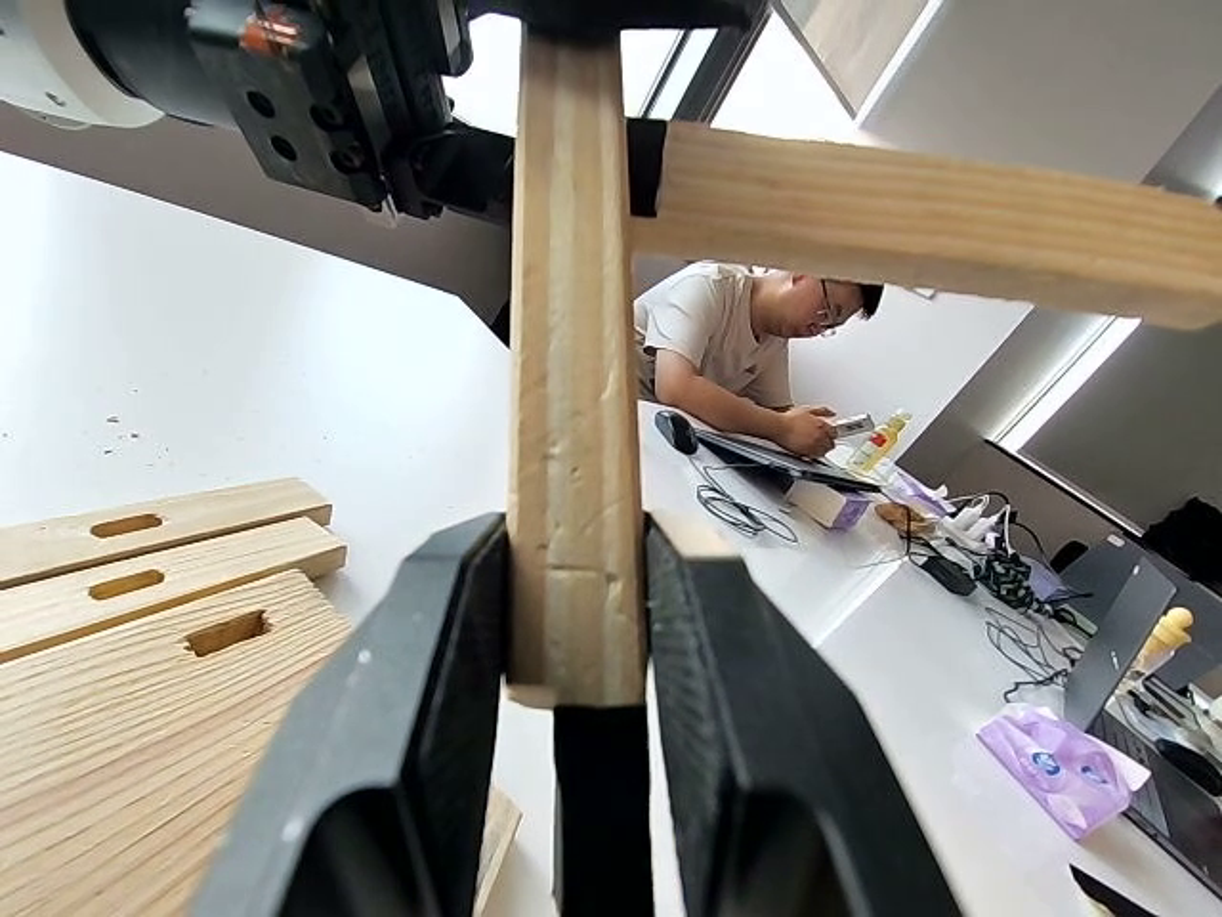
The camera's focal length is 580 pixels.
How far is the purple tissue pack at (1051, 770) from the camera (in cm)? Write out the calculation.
Physical size ≈ 7.9 cm
Opposite edges: (1030, 792), (1086, 736)
Size in pixels = √((1086 - 1030)² + (792 - 736)²) = 79 px
Distance = focal length · physical size / size in pixels = 580 · 7.9 / 79 = 58.0 cm
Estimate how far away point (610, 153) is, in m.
0.116
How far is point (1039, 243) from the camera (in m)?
0.130
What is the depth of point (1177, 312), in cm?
13.6
